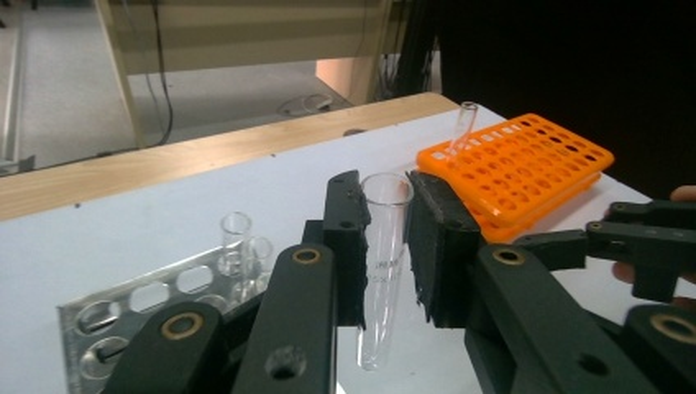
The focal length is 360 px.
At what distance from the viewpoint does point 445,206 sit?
8.8 centimetres

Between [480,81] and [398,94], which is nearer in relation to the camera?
[480,81]

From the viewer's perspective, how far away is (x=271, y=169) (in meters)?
0.41

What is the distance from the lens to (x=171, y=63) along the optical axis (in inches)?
52.42

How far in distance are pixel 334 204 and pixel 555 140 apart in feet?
1.57

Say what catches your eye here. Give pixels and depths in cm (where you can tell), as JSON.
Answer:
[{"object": "rack", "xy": [123, 307], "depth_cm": 18.0}, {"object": "clear glass test tube", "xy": [384, 255]}]

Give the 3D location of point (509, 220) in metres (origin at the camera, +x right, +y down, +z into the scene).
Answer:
(0.147, 0.021, 0.323)

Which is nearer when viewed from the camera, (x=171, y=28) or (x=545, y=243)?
(x=545, y=243)

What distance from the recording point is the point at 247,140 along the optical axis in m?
0.48

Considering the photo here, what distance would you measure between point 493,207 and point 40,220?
0.40 meters

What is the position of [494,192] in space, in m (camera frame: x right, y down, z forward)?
(0.144, -0.004, 0.348)

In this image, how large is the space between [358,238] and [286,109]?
6.584 ft

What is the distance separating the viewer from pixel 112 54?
4.164 feet

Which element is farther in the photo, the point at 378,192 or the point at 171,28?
the point at 171,28

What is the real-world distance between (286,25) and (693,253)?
1564 mm

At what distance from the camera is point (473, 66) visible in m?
1.35

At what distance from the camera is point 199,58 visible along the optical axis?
1.38 metres

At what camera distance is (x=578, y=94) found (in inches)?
40.08
